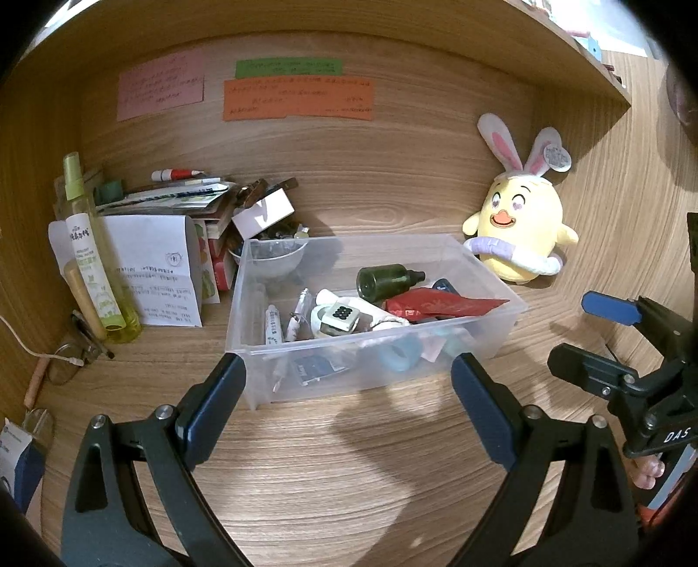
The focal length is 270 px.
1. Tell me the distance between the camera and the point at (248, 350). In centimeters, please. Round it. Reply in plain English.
Approximately 16 cm.
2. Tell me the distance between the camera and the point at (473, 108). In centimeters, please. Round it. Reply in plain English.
Approximately 34 cm.
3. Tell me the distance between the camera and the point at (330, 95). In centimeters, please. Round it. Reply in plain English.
Approximately 30 cm.
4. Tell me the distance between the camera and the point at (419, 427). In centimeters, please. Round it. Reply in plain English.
Approximately 19 cm.
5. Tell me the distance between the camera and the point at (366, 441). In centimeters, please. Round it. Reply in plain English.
Approximately 18 cm.
